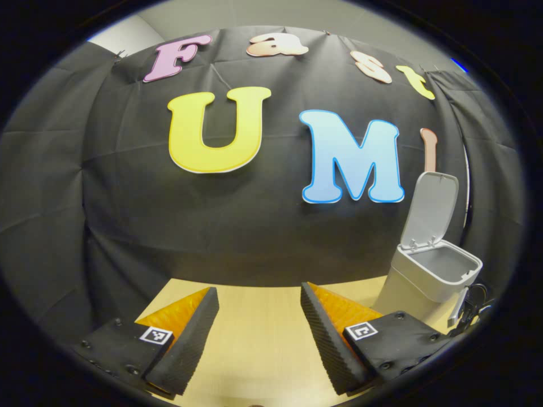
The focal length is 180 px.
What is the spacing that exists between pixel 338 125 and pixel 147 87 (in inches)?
30.03

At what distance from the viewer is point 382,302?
0.337 meters

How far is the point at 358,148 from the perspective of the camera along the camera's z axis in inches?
20.51

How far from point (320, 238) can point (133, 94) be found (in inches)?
39.17

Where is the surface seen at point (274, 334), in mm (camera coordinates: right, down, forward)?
(18, 412, 380)

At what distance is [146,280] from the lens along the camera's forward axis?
547mm

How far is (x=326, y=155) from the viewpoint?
523 mm

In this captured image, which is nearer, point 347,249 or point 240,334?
point 240,334

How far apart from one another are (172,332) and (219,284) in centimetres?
58.7

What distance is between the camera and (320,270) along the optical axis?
21.97 inches

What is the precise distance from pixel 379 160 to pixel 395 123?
22.1 cm

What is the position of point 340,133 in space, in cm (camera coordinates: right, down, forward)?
(22.8, -25.8, 51.7)

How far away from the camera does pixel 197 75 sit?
1.530ft

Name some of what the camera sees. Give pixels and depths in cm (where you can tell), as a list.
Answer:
- table (261,339): 35.5 cm
- bin (431,277)

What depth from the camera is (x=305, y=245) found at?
54.9 centimetres

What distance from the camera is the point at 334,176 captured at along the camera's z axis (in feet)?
1.732
